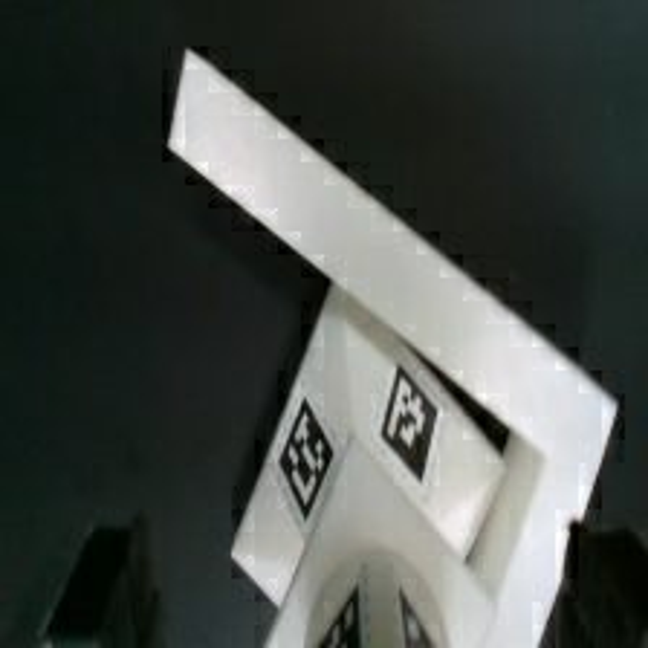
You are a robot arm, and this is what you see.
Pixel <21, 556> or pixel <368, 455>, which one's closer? pixel <368, 455>
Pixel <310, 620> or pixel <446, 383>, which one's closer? pixel <310, 620>
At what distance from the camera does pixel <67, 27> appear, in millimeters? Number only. 183
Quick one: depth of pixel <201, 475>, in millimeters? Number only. 205
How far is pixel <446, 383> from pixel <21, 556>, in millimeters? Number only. 198
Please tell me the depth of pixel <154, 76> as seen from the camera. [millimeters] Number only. 185
